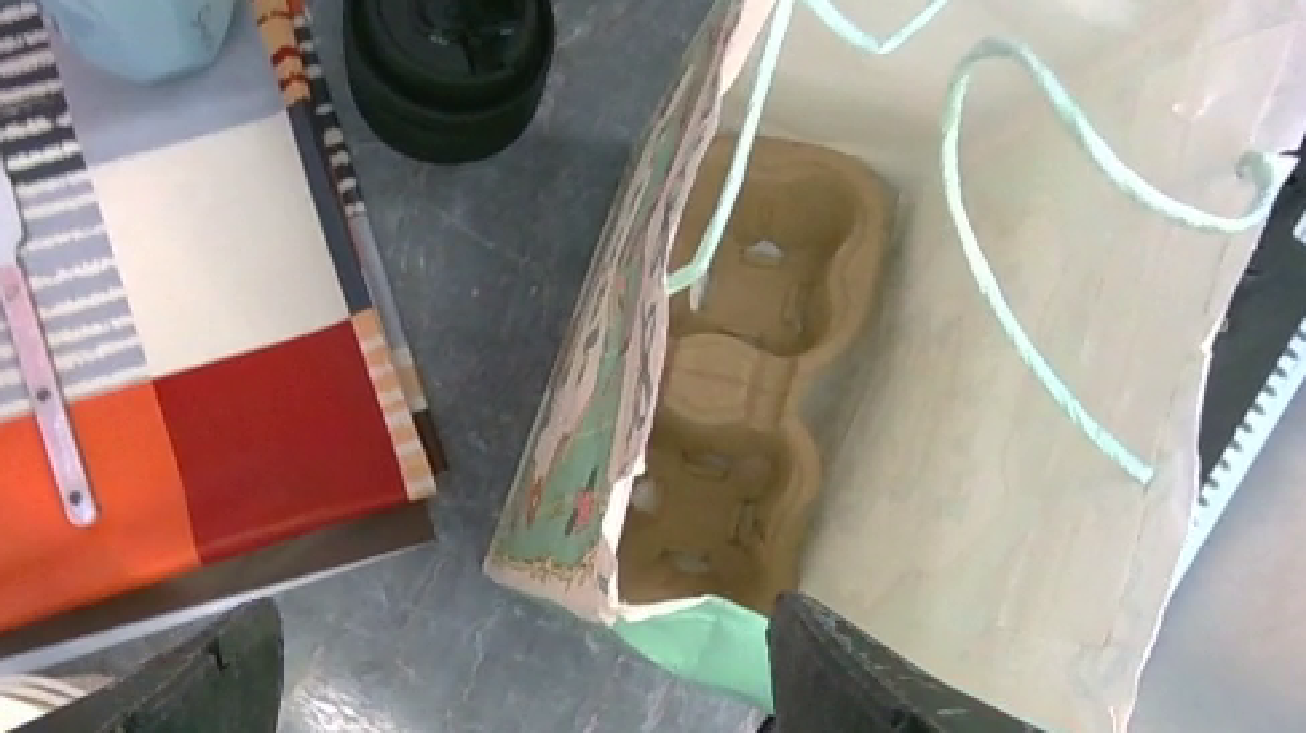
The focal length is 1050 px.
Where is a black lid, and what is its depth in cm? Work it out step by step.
Pixel: (450, 20)
Edges: (343, 45), (552, 45)
Apparent size = 552 - 343 = 209 px
True size ~ 8.7 cm
Distance from the camera = focal length * true size / apparent size = 1050 * 8.7 / 209 = 43.7 cm
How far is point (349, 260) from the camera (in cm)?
45.8
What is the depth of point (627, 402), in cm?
23.4
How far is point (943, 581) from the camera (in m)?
0.304
